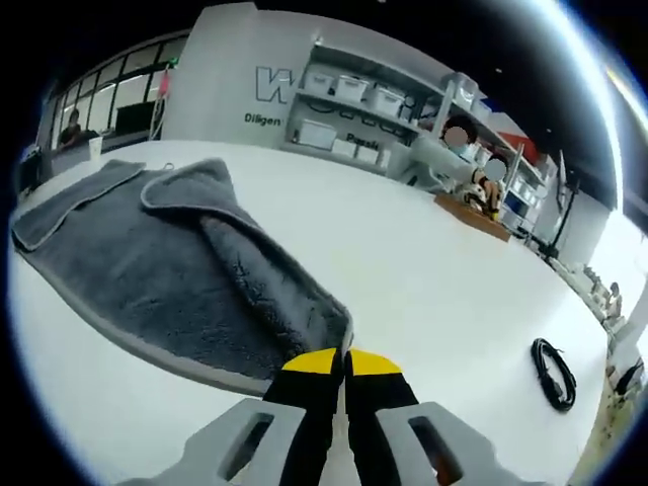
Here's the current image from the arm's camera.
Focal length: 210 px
Input: Guess how far the towel at pixel [173, 272] is from the lens. [centimetres] Leave out the unit.
Output: 12.7
Input: Camera-to-point at [365, 178] range, in centimetres? Leave out the unit.
Output: 76.9
Input: Camera-to-point at [477, 233] range, in centimetres? Leave out the unit.
Output: 61.3
